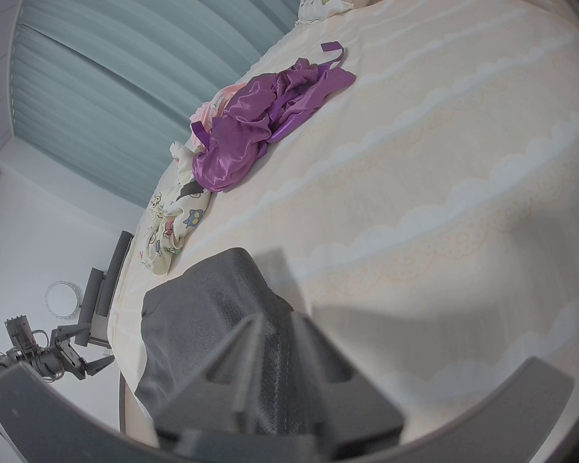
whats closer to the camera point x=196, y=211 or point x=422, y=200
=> point x=422, y=200
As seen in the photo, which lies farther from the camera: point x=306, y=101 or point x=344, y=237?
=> point x=306, y=101
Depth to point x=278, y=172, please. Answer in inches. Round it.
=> 7
